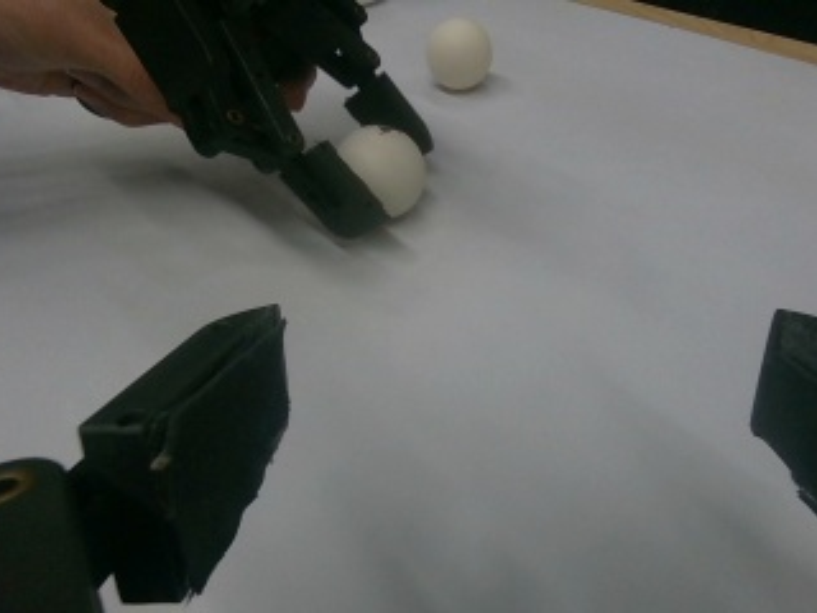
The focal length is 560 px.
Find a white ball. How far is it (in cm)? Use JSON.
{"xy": [458, 44], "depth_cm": 31.9}
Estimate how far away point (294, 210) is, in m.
0.260
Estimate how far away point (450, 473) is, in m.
0.163
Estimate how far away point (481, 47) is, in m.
0.323
